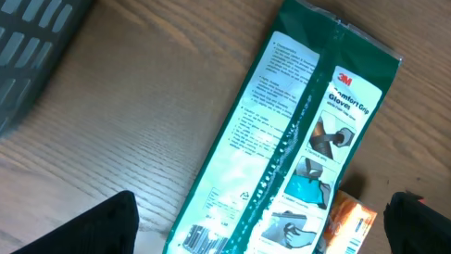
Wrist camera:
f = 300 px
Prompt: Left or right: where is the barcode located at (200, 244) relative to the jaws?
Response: left

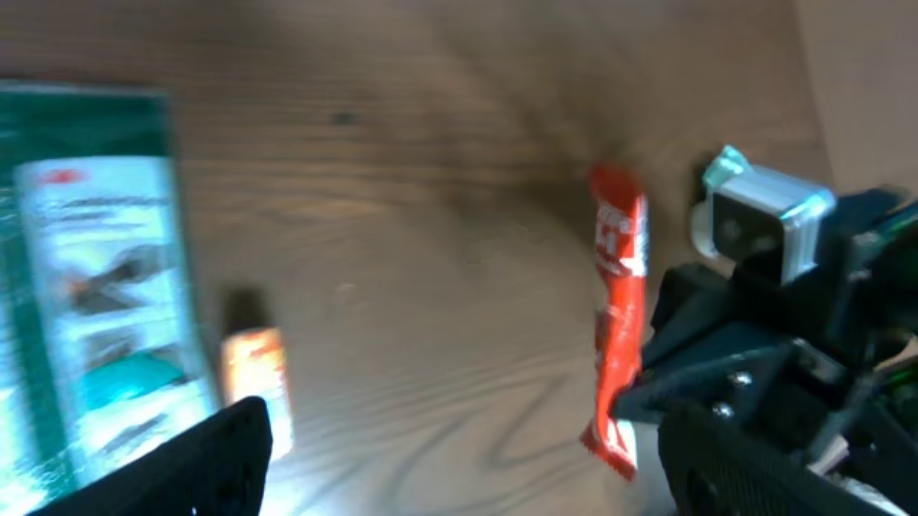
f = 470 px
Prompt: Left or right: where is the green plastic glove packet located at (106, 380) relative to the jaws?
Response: left

